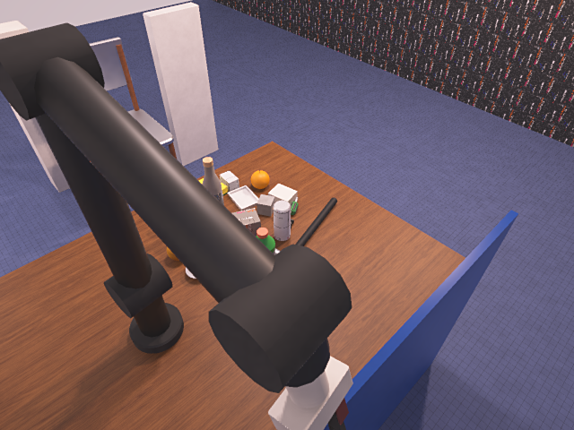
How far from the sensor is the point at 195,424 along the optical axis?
0.838m

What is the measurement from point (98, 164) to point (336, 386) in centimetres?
38.5

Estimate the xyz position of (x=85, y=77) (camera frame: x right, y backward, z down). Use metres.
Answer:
(-0.256, -0.490, -0.175)

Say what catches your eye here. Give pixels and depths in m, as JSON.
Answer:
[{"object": "block", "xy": [265, 205], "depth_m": 1.284}, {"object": "can", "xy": [282, 220], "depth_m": 1.162}, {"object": "box", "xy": [230, 180], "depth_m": 1.382}]

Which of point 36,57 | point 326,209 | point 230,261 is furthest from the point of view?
point 326,209

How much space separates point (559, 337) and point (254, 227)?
1.468 metres

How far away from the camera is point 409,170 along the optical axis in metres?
2.555

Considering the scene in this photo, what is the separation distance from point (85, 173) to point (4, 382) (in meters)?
0.644

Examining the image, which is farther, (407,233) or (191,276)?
(407,233)

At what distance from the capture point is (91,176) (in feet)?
2.010

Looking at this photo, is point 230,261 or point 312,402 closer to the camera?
point 230,261

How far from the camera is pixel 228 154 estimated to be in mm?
2675

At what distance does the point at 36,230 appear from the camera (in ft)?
6.994

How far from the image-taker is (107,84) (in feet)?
6.596

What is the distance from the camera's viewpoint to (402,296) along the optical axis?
1082 millimetres

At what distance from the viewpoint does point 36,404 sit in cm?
86.5

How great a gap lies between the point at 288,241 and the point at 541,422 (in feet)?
3.885

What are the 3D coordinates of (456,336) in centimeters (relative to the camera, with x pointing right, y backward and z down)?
(74.4, -168.4, 53.2)
